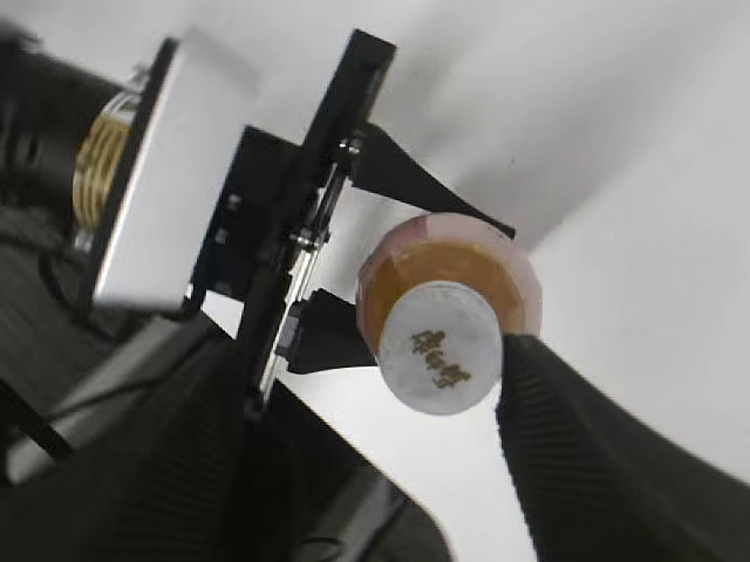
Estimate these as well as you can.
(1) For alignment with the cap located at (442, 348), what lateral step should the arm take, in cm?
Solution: Probably 1.6 centimetres to the right.
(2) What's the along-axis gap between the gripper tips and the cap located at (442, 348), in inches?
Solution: Approximately 0.4 inches.
